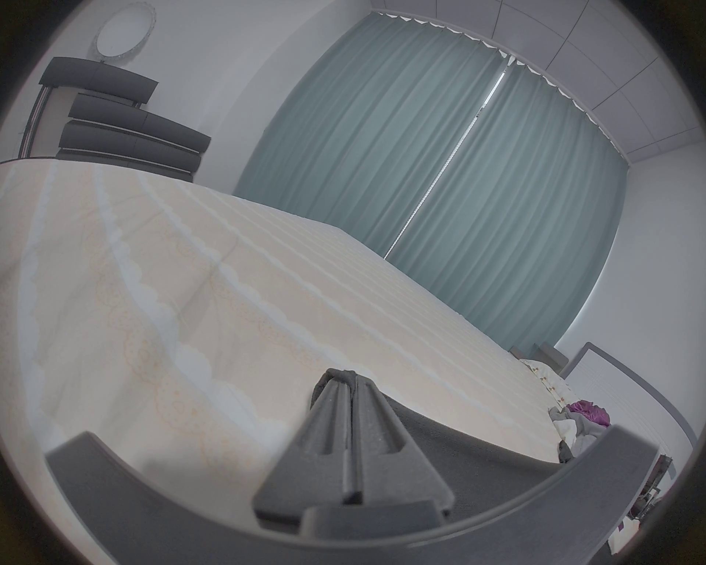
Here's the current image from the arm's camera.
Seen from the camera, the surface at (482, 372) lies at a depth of 32.6 cm.
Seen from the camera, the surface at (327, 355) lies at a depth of 14.2 cm.
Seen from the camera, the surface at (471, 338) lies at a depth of 57.3 cm.
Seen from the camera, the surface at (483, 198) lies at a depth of 114.3 cm.
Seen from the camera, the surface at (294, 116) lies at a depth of 139.1 cm.
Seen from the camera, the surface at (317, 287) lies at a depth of 24.3 cm.
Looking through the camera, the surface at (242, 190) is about 166.2 cm away.
